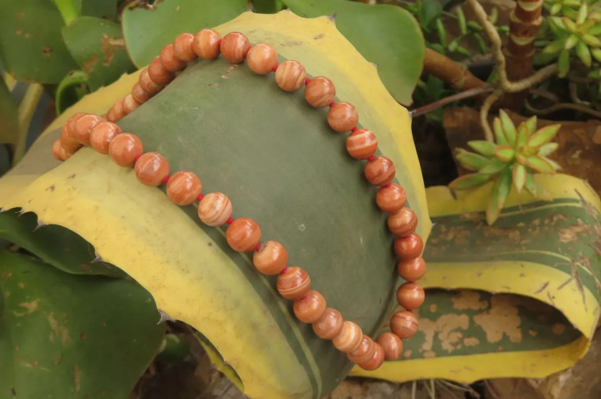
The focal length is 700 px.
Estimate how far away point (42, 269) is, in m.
0.220
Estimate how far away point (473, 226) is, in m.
0.254
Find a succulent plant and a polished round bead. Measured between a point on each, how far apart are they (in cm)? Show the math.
Succulent plant: pixel (509, 162), depth ≈ 23.5 cm
Polished round bead: pixel (184, 187), depth ≈ 16.9 cm
Offset across the image ≈ 9.9 cm
Depth offset = 23.5 - 16.9 = 6.6 cm
Straight-line distance = sqrt(offset across the image^2 + depth offset^2) = sqrt(9.9^2 + 6.6^2) = 11.9 cm
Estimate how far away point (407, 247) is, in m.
0.201
